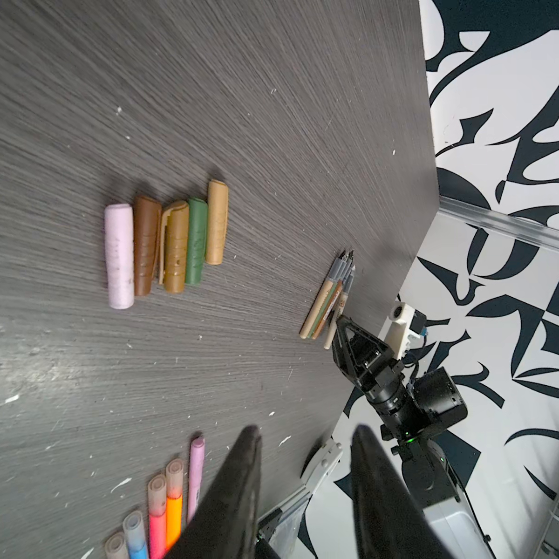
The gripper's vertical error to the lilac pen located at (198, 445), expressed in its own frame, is 20.1 cm down.
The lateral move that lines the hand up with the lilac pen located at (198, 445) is 10.3 cm left.
